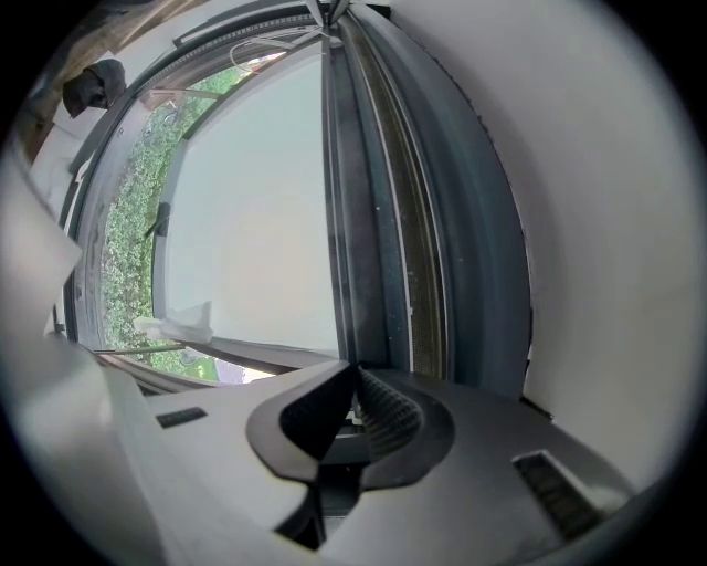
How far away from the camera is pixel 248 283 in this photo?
25.3cm

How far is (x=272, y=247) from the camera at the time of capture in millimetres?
236

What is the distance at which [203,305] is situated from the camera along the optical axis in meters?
0.301

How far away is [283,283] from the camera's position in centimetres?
23.1
